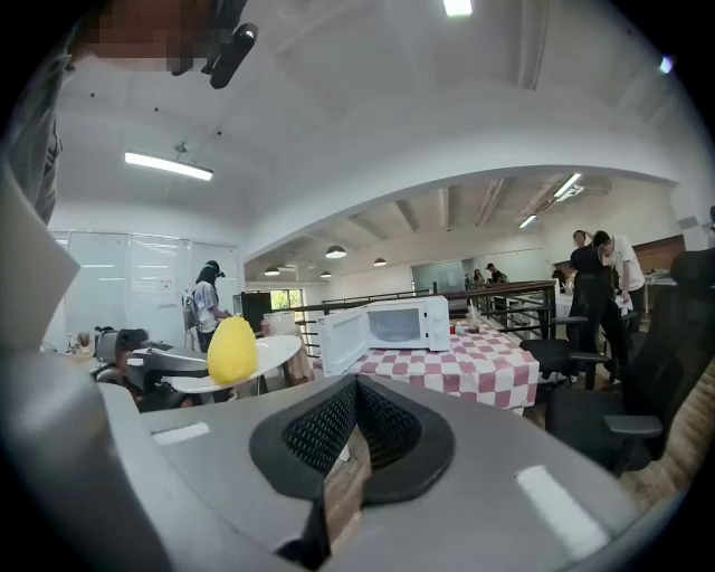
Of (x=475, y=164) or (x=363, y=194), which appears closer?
(x=475, y=164)

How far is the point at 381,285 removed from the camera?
20.105ft

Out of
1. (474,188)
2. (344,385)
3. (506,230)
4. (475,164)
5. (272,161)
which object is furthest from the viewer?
(506,230)

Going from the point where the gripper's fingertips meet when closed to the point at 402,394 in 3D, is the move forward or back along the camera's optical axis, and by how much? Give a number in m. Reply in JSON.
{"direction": "back", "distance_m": 0.025}

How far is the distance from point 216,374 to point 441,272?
6.416 metres

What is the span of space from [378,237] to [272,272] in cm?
370.5

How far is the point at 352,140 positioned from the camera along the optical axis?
1.928 metres

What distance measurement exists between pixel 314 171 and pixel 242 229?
1.995 metres

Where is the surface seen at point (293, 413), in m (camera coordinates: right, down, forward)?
(-0.029, 0.057, 0.063)

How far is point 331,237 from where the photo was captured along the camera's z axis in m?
5.358

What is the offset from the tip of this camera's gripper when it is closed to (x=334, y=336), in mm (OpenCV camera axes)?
(-89, 143, 551)

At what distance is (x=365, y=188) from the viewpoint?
1878mm

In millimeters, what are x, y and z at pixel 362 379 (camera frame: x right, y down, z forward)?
(2, 58, 99)

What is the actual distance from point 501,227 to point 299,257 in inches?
275.59

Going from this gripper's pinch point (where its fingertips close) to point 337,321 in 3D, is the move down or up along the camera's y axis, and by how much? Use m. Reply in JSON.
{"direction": "down", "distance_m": 0.085}

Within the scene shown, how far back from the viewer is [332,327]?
64.8 cm

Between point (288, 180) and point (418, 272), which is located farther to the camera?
point (418, 272)

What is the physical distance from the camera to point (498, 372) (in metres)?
0.466

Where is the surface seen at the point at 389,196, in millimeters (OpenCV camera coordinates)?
(355, -1062, 1790)

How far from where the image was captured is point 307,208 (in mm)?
2304

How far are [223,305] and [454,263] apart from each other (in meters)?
6.689

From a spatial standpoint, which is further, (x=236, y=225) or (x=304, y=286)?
(x=304, y=286)

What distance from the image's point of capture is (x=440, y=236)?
17.984 feet

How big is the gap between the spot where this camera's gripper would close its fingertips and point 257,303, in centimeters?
207.6

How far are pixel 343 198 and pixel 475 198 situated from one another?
418.5 centimetres

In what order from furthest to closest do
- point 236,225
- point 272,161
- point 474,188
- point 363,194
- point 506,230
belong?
point 506,230 > point 474,188 > point 236,225 > point 272,161 > point 363,194

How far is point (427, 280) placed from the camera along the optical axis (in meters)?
5.910
